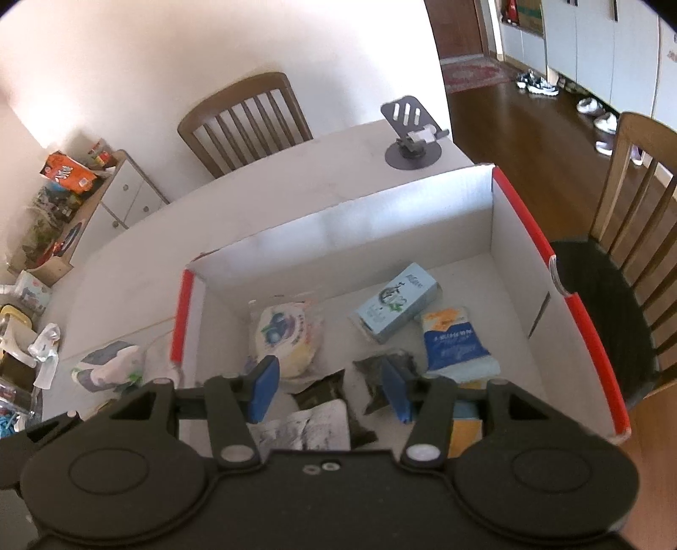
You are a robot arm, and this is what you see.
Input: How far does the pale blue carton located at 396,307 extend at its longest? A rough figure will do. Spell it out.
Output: Seven centimetres
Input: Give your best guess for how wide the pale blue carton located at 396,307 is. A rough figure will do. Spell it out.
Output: Four centimetres
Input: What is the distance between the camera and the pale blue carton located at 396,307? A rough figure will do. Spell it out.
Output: Twenty-six centimetres
